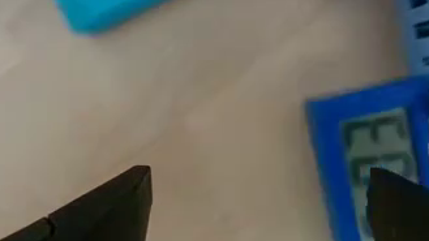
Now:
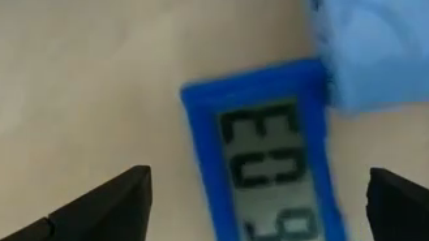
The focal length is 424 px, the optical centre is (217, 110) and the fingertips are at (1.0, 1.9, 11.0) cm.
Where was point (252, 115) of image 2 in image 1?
[367, 124]
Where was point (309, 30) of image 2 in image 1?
[408, 56]
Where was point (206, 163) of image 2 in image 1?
[329, 165]
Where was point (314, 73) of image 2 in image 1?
[421, 89]
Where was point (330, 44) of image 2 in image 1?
out of view
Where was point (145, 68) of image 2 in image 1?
[269, 88]
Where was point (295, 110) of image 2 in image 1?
[403, 120]
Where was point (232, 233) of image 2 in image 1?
[352, 226]
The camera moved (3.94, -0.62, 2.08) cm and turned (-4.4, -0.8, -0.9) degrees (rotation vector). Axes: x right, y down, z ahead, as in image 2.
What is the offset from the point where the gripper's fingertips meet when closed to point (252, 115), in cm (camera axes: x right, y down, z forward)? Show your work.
Same point in image 1: (367, 124)
Lens distortion: small
Corrected for the turn = (367, 124) rotated by (4.4, 0.8, 0.9) degrees = (374, 94)
Parallax in x = 374 - 252 = 122 px
Pixels from centre = 374 - 217 = 157 px
Depth = (focal length * move right - pixels from centre * move ahead) / parallax = (424 * 3.94 - 157 * 2.08) / 122 = (1670.56 - 326.56) / 122 = 1344 / 122 = 11.0 cm
Right of the camera = (x - centre x) * depth / focal length = (252 - 217) * 11.0 / 424 = 0.9 cm
Down from the camera = (y - centre y) * depth / focal length = (115 - 110) * 11.0 / 424 = 0.1 cm
Offset = (right, down, depth) - fingertips = (0.9, 0.1, 11.0) - (1.0, 1.9, 11.0) = (-0.1, -1.8, 0.0) cm
Between the fingers? maybe
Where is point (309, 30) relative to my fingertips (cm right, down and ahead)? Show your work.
Same point in image 1: (408, 56)
Lens distortion: small
Corrected for the turn = (408, 56) rotated by (4.4, 0.8, 0.9) degrees = (419, 25)
Parallax in x = 419 - 309 = 110 px
Pixels from centre = 419 - 217 = 202 px
Depth = (focal length * move right - pixels from centre * move ahead) / parallax = (424 * 3.94 - 202 * 2.08) / 110 = (1670.56 - 420.16) / 110 = 1250.4 / 110 = 11.4 cm
Right of the camera = (x - centre x) * depth / focal length = (309 - 217) * 11.4 / 424 = 2.5 cm
Down from the camera = (y - centre y) * depth / focal length = (30 - 110) * 11.4 / 424 = -2.2 cm
Offset = (right, down, depth) - fingertips = (2.5, -2.2, 11.4) - (1.0, 1.9, 11.0) = (1.5, -4.1, 0.4) cm
Between the fingers? no
